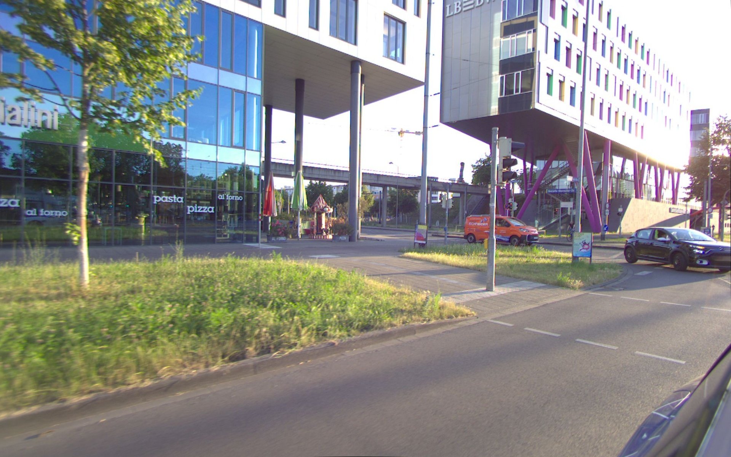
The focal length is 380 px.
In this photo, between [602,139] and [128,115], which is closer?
[128,115]

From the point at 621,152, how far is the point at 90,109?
68869 millimetres

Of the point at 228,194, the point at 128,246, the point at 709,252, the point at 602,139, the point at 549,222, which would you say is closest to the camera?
the point at 709,252

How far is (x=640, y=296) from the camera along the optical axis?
26.0 ft

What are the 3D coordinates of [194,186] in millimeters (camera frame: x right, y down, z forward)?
(-7513, -1632, 17078)

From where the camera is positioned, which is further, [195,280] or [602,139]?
[602,139]

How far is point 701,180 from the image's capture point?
135 ft

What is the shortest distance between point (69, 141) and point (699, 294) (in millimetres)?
19770

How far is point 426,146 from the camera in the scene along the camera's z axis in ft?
60.4

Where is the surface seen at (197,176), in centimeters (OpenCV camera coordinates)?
(-748, -210, 1728)

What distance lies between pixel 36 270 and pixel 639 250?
19141 mm

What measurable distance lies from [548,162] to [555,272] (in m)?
50.1

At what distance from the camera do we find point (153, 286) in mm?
6332

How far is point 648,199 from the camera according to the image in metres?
58.3

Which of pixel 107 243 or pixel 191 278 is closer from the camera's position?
pixel 191 278

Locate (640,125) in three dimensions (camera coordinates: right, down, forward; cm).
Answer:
(4069, -1379, 5489)

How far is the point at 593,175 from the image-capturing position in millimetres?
45622

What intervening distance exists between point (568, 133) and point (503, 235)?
31.0m

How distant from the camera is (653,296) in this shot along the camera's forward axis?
26.1 ft

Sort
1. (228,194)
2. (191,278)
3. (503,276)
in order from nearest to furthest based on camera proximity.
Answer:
(191,278) < (503,276) < (228,194)

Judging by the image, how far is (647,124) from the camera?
56.5 meters

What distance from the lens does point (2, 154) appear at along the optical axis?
58.7 ft

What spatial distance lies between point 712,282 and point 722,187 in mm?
43483
